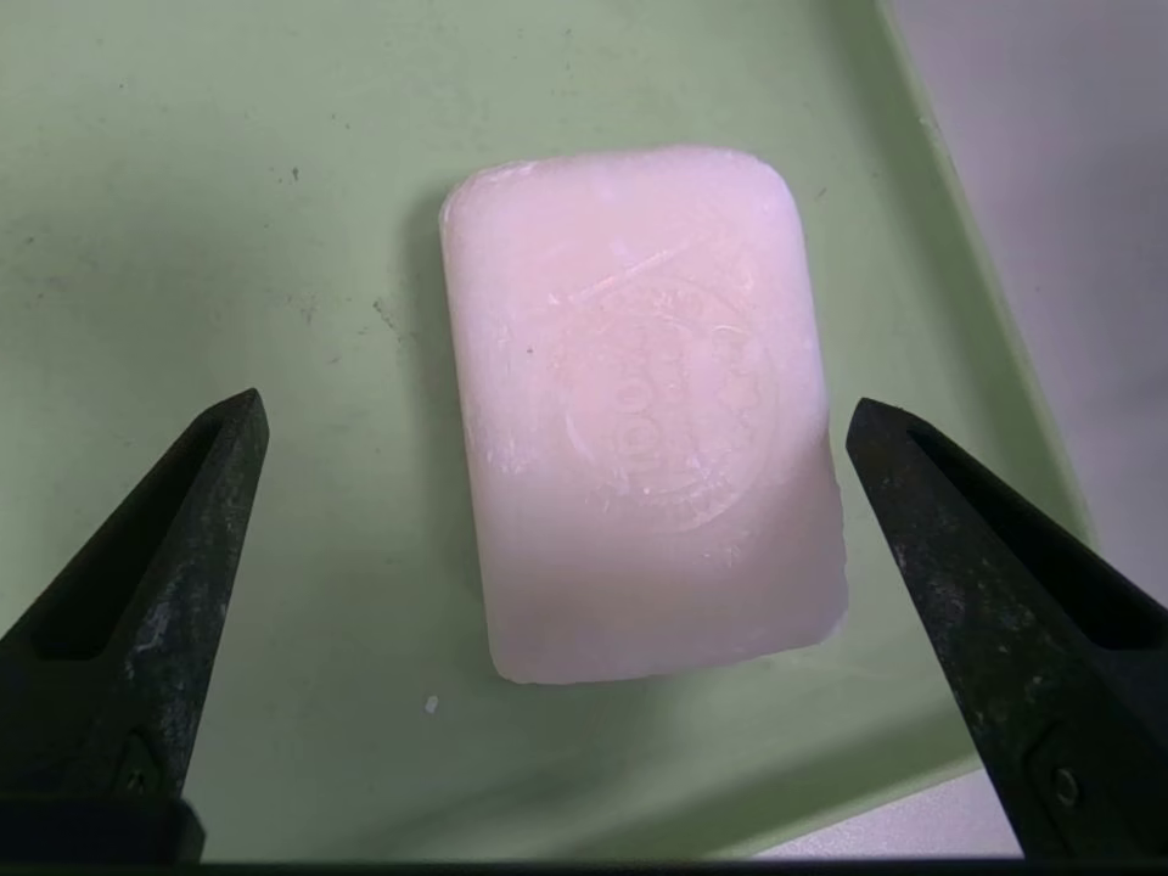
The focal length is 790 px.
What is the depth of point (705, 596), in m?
0.124
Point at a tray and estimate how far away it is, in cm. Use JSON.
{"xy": [181, 305], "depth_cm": 15.2}
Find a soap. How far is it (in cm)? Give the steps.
Location: (643, 415)
Opposite edges: (614, 154), (677, 672)
Apparent size = √((677 − 614)² + (672 − 154)²) = 522 px
Physical size ≈ 8.4 cm
Distance = focal length × physical size ÷ apparent size = 790 × 8.4 ÷ 522 = 12.7 cm
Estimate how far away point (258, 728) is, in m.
0.147
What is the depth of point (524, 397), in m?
0.125
